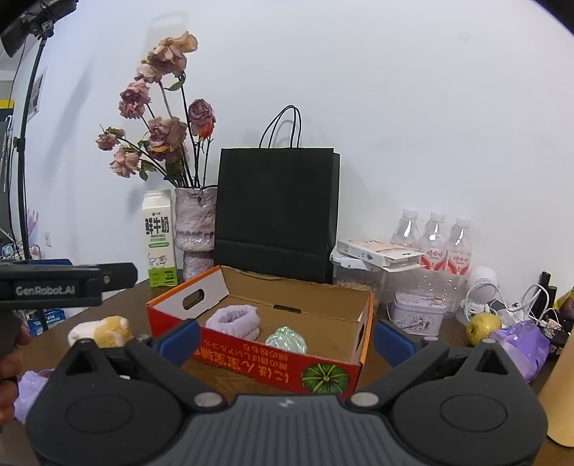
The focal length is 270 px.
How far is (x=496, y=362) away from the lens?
0.064 metres

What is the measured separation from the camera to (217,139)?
0.629 metres

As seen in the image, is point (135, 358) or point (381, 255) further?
point (381, 255)

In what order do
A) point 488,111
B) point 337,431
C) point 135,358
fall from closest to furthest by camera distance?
1. point 337,431
2. point 135,358
3. point 488,111

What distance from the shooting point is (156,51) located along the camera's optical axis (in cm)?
28.7

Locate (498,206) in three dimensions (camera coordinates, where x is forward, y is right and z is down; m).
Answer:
(0.453, 0.474, -0.118)

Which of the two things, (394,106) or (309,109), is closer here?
(394,106)

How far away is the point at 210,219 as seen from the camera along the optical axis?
575 mm

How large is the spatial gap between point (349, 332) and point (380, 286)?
10.6cm

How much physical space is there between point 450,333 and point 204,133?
1.952 feet

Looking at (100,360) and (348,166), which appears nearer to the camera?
(100,360)

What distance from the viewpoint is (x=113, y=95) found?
2.316 ft

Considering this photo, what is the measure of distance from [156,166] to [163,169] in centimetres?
3.0

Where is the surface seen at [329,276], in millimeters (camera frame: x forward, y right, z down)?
(514, 80, 34)

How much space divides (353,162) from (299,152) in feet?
0.477

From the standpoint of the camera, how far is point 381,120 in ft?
1.634

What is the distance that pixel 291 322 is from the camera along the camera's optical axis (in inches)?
19.54

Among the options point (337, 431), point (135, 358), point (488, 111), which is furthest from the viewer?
point (488, 111)

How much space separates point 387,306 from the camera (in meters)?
0.528

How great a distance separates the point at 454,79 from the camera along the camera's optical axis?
16.01 inches

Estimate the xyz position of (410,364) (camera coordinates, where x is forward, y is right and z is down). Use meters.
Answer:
(0.069, 0.037, 0.032)

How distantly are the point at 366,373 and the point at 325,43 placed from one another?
69.3 cm

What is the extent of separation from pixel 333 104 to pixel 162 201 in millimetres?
453
